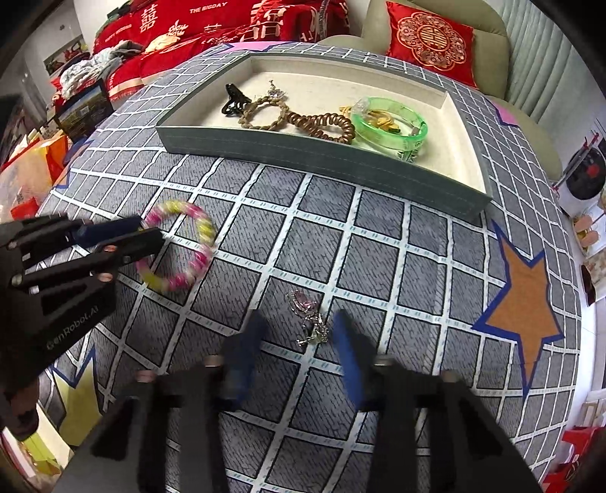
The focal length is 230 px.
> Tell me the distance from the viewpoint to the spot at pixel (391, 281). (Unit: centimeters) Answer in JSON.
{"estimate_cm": 13.7}
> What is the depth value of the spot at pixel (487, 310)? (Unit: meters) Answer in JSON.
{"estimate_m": 0.125}
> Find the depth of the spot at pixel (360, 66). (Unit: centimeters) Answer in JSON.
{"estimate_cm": 22.4}
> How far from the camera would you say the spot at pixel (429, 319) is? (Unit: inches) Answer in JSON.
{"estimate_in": 4.9}
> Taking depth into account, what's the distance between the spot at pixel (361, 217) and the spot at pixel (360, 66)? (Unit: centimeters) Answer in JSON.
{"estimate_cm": 24.2}
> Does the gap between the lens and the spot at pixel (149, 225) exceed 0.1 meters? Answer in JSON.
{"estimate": true}
